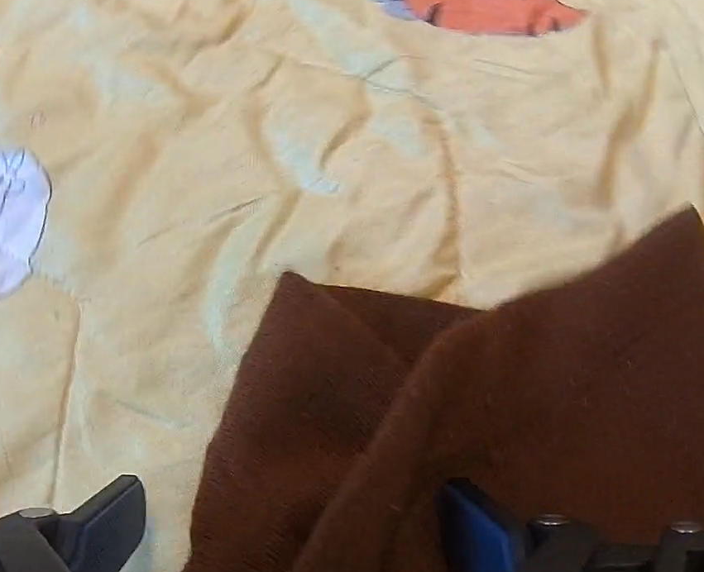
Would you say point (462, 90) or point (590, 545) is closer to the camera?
point (590, 545)

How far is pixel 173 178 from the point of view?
8.87 inches

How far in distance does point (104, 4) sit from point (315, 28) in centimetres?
10.7

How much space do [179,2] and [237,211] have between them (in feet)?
0.413

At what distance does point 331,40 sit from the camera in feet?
0.838

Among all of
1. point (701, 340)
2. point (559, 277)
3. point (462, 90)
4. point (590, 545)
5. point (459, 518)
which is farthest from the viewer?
point (462, 90)

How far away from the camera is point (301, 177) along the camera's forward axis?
22.5cm

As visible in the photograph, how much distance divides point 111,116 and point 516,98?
0.166 m

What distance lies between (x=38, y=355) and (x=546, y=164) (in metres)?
0.200

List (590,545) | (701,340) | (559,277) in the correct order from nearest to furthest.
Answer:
(590,545), (701,340), (559,277)

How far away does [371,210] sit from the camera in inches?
8.59

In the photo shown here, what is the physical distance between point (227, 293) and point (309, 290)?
34 mm

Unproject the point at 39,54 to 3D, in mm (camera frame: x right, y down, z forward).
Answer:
(-144, -114, 252)

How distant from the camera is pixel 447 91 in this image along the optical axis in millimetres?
242

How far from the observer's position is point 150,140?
0.233 metres

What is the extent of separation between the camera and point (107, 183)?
0.737ft

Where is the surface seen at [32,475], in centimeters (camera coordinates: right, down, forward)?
(-10.5, 6.2, 17.9)

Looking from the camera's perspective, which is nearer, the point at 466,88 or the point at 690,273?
the point at 690,273

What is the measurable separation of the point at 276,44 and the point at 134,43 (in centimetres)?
6.5

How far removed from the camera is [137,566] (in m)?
0.166

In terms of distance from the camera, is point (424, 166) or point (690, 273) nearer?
point (690, 273)

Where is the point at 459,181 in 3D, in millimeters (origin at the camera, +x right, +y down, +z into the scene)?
(40, -39, 224)

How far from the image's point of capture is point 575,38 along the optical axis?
0.260 meters
